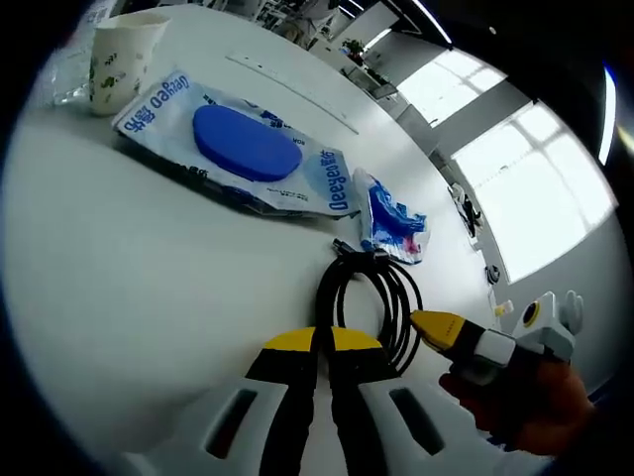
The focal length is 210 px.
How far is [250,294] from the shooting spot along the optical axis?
0.12 meters

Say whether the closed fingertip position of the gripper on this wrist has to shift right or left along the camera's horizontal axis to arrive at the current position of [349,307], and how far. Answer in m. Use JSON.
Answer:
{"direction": "right", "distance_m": 0.023}

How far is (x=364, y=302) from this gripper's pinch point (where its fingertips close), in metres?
0.07

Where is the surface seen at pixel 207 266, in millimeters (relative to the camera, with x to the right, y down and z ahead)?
(-66, 17, 105)

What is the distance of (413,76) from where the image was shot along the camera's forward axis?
10.332 ft

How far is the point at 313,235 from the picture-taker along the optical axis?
17.2cm

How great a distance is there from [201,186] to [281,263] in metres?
0.08

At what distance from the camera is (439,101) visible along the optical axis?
261.5 centimetres

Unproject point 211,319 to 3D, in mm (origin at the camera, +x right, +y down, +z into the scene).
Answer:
(-60, 45, 94)

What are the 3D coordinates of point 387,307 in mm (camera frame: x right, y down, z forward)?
(60, 66, 180)

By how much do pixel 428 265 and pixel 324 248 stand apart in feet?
0.76

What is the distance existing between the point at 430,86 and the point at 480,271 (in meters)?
3.75

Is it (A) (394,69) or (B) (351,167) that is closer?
(B) (351,167)

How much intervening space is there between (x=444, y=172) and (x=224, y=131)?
2.31 meters

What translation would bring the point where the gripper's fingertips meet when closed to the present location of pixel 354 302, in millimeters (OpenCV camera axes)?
(28, 5, 44)

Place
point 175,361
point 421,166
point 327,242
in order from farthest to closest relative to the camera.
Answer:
1. point 421,166
2. point 327,242
3. point 175,361

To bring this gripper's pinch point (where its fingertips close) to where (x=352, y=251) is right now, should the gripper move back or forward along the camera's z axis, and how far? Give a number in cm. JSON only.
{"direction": "forward", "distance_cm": 5.9}

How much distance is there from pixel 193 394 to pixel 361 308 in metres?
0.14

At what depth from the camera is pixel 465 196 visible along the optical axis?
135.8 cm

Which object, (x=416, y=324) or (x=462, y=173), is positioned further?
(x=462, y=173)

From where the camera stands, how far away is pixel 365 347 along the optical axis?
0.284 feet

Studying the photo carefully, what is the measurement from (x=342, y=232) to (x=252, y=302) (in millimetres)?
113

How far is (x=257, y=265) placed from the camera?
128mm

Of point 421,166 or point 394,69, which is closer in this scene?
point 421,166

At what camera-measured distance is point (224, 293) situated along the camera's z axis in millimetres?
105

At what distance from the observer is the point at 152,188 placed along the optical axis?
96 millimetres

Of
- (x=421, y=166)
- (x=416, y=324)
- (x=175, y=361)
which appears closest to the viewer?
(x=175, y=361)
